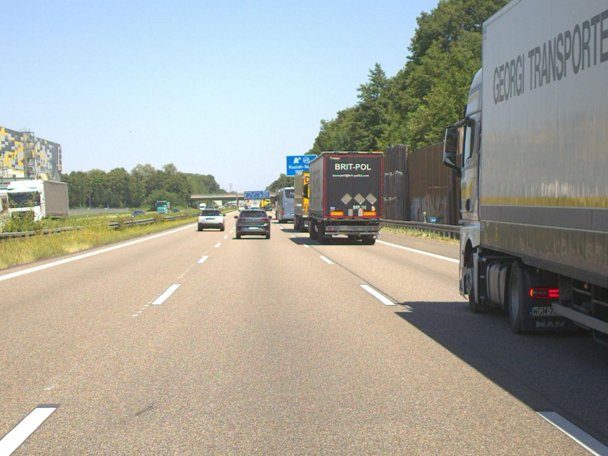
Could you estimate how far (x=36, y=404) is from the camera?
10901mm

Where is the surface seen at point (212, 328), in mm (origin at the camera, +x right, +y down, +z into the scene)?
(-1129, 1231, 17691)

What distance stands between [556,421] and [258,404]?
2244mm

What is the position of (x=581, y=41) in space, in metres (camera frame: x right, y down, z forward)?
(2.75, -1.83, 14.22)

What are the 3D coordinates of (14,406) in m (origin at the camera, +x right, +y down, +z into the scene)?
(-2.18, 1.34, 10.76)

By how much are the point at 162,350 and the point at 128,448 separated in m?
6.00

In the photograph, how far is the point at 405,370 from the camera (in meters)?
13.4

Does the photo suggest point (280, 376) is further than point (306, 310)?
No

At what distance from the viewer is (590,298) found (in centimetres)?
1582

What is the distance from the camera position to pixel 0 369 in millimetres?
13327

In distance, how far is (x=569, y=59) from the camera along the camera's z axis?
1470 cm

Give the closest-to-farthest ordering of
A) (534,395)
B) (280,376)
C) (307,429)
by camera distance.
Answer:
(307,429), (534,395), (280,376)

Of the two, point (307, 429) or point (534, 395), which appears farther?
point (534, 395)

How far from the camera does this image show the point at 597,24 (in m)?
13.6

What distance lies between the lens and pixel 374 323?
61.4 ft

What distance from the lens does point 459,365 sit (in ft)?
45.2

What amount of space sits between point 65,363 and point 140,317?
5357 millimetres

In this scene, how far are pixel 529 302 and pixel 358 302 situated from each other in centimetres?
545

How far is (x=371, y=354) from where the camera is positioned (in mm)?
14711

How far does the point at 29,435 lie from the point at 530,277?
9061mm

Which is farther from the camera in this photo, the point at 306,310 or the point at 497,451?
the point at 306,310

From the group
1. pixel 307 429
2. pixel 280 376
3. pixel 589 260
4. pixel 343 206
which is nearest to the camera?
pixel 307 429

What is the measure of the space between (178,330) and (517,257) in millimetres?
4758
